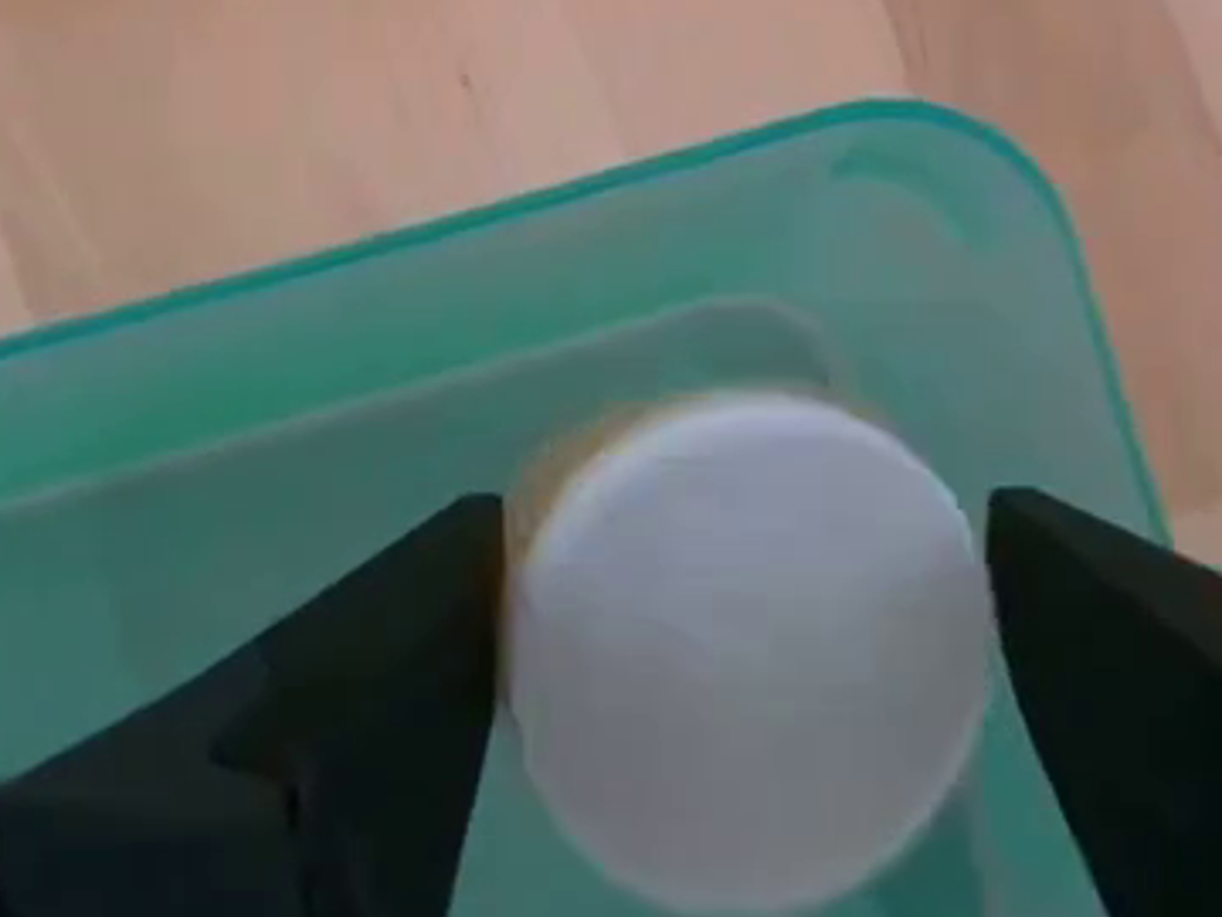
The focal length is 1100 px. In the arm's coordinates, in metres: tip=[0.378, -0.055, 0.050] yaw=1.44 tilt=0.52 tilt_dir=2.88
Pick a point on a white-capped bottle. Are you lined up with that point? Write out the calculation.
White-capped bottle: at (741, 640)
Where the gripper would land: (764, 548)
Offset right in the picture ≈ -0.004 m
Offset up in the picture ≈ -0.008 m
Picture right, in the arm's axes = (cos(yaw), sin(yaw)) = (cos(1.44), sin(1.44)) = (0.130, 0.991)
Picture up, in the arm's axes = (-sin(yaw), cos(yaw)) = (-0.991, 0.130)
Move = offset right · picture right + offset up · picture up = -0.004 · (0.130, 0.991) + (-0.008) · (-0.991, 0.130) = (0.007, -0.005) m
Target = tip + move = (0.378, -0.055) + (0.007, -0.005) = (0.385, -0.060) m
Distance to move = √(0.007² + (-0.005)²) = 0.009 m
Lined up (within 0.02 m)? 0.009 < 0.02, so yes
